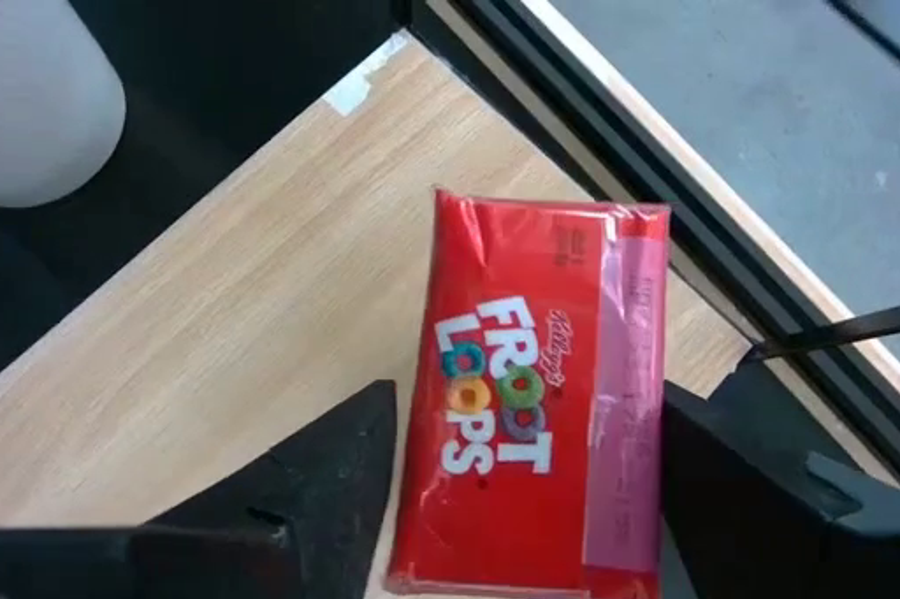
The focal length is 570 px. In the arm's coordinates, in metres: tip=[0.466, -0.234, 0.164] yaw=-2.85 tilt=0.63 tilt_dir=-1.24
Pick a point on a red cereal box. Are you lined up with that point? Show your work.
Red cereal box: pixel (526, 520)
Going straight down, the gripper lands at: (534, 413)
Gap right in the picture: about -0.003 m
Gap up in the picture: about -0.019 m
Picture right, in the arm's axes = (cos(yaw), sin(yaw)) = (cos(-2.85), sin(-2.85)) = (-0.958, -0.287)
Picture up, in the arm's axes = (-sin(yaw), cos(yaw)) = (0.287, -0.958)
Move = gap right * picture right + gap up * picture up = -0.003 * (-0.958, -0.287) + (-0.019) * (0.287, -0.958) = (-0.003, 0.019) m
New position = tip + move = (0.466, -0.234) + (-0.003, 0.019) = (0.463, -0.215) m
Distance to move = sqrt((-0.003)^2 + 0.019^2) = 0.019 m
Lined up (within 0.02 m)? 0.019 < 0.02, so yes
